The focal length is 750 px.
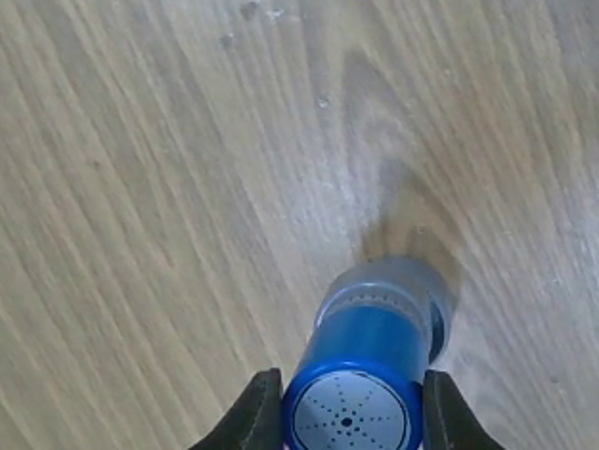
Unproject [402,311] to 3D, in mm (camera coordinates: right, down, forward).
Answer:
(24, 20, 170)

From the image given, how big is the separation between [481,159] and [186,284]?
0.318 ft

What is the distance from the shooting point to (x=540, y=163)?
0.651 feet

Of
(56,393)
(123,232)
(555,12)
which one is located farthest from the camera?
(56,393)

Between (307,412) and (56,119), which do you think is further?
(56,119)

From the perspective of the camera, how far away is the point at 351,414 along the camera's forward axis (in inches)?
5.57

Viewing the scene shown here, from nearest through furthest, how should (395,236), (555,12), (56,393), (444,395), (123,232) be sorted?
(444,395), (555,12), (395,236), (123,232), (56,393)

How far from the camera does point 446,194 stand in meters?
0.207

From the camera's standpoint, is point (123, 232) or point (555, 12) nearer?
point (555, 12)

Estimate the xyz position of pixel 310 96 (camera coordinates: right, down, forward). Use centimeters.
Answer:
(0.4, -3.5, 21.0)

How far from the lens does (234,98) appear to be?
0.215 metres

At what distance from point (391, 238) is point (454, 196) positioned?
2.2 centimetres

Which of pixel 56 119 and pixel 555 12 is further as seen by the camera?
pixel 56 119

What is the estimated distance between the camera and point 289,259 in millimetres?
224

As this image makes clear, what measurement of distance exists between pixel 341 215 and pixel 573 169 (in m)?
0.065

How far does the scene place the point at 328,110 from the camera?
209 mm

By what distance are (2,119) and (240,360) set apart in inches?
3.94

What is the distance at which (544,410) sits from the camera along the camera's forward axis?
0.714ft

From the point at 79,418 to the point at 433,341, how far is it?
0.130m

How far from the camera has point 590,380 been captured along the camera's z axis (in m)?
0.211

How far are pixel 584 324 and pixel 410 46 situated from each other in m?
0.092

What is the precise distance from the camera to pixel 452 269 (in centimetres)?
21.3

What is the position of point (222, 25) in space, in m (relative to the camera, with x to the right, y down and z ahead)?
(-0.020, -0.053, 0.210)
